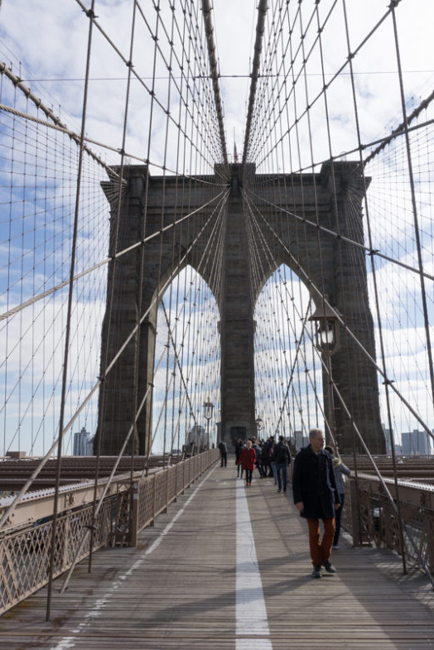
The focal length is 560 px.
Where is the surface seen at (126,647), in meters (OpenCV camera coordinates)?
(-0.44, 1.57, 2.73)

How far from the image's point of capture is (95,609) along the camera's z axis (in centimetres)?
335

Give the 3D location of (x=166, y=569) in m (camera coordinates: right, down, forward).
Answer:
(-0.40, 1.96, 4.50)

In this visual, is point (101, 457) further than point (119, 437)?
No

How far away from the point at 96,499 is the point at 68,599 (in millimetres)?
1168

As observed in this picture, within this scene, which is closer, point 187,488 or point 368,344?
point 187,488

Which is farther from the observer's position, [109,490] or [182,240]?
[182,240]

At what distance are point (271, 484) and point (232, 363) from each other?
13527 mm

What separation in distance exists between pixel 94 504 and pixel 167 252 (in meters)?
22.3

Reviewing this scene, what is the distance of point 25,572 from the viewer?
3586mm

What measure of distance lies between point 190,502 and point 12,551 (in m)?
6.01

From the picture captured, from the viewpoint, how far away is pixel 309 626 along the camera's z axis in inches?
120

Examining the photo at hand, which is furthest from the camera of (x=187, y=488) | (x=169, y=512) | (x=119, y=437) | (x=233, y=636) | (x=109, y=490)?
(x=119, y=437)

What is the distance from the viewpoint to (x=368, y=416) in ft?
70.0

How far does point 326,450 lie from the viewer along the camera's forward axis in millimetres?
4647

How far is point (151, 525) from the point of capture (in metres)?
6.64

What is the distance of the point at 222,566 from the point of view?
4621 millimetres

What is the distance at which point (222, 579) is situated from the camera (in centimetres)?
418

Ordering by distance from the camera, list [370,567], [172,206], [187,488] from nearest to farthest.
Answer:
1. [370,567]
2. [187,488]
3. [172,206]

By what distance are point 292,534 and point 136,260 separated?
1866 cm

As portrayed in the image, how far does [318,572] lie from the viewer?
415 centimetres

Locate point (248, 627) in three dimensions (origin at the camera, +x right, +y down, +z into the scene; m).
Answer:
(0.17, 1.64, 3.04)

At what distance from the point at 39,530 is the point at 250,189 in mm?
23583
